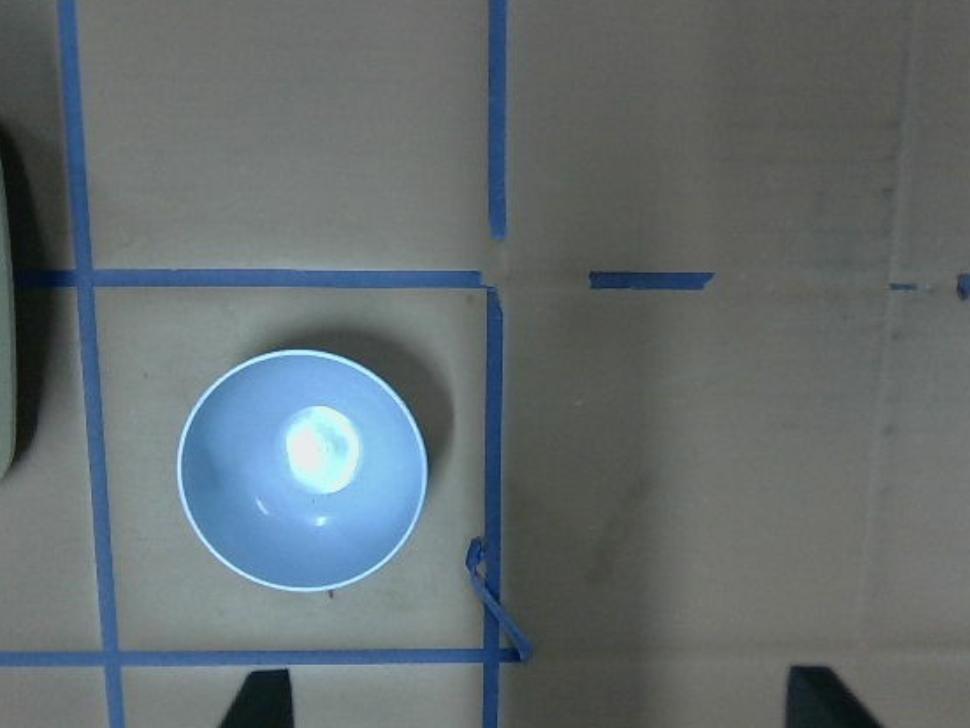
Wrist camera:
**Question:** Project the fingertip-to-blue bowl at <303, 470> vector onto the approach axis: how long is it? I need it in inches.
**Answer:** approximately 13.0 in

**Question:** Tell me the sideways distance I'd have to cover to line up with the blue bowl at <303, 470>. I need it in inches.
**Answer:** left 4.7 in

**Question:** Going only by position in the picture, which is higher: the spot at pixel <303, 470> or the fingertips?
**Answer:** the spot at pixel <303, 470>

